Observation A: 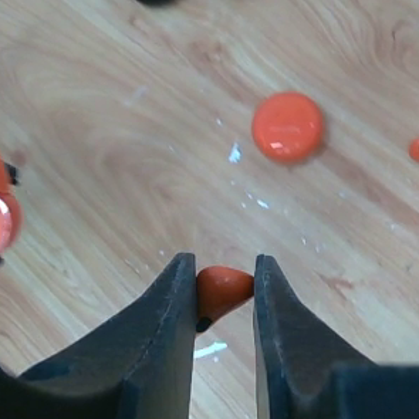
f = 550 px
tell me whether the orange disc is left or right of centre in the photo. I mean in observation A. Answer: right
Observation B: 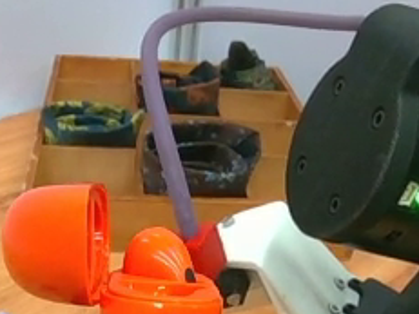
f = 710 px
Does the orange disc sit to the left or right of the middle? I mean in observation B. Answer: left
